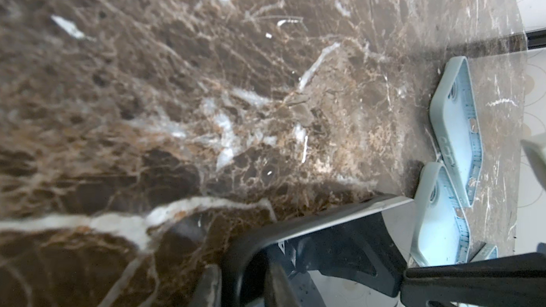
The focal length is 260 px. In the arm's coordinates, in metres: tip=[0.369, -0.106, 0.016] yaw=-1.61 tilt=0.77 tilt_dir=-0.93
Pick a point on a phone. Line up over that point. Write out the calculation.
Phone: at (342, 252)
Spot straight below the gripper: (239, 283)
Error right in the image ≈ 0.063 m
Error up in the image ≈ -0.008 m, ignoring height (the point only appears above the landing spot because of the viewpoint)
Image right, in the arm's axes = (cos(yaw), sin(yaw)) = (cos(-1.61), sin(-1.61)) = (-0.039, -0.999)
Image up, in the arm's axes = (-sin(yaw), cos(yaw)) = (0.999, -0.039)
Move = error right * image right + error up * image up = 0.063 * (-0.039, -0.999) + (-0.008) * (0.999, -0.039) = (-0.010, -0.063) m
Goal = tip + move = (0.369, -0.106) + (-0.010, -0.063) = (0.359, -0.169) m
Distance to move = sqrt((-0.010)^2 + (-0.063)^2) = 0.064 m
Lined up already (within 0.02 m)? 0.064 >= 0.02, so no
